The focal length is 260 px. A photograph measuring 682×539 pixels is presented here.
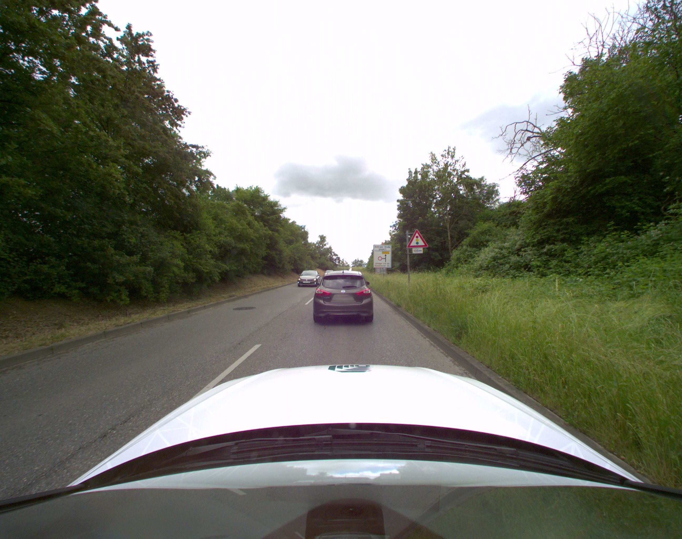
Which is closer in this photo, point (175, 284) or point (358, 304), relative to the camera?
point (358, 304)

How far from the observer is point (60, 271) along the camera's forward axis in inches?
268

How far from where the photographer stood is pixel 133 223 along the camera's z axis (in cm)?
908

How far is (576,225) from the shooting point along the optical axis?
1202 centimetres

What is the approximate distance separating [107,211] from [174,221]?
11.3 ft

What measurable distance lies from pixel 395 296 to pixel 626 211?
1082cm

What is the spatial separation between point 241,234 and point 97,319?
29.0ft

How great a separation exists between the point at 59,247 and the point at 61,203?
4.97 ft

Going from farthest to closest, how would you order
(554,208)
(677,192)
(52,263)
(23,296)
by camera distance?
(554,208), (677,192), (52,263), (23,296)

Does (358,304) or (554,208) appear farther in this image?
(554,208)

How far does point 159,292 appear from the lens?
10380mm

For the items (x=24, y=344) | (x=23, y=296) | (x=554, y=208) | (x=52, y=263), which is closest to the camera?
(x=24, y=344)

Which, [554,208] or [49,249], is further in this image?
[554,208]

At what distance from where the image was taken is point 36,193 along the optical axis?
5.29 m

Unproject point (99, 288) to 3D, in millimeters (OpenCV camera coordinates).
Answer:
(-7754, 622, 8019)

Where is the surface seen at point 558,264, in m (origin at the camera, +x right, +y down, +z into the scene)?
(9.63, -0.14, 11.53)

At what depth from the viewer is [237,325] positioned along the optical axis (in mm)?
6972

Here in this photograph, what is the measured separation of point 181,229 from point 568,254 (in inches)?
684

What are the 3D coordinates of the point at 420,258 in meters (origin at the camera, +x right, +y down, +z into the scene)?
(9.00, -1.10, 30.92)

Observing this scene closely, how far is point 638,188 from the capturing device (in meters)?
10.2

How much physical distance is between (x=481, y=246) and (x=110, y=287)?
2324 centimetres

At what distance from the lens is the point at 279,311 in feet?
31.4

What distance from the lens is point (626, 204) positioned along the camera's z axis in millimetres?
10044
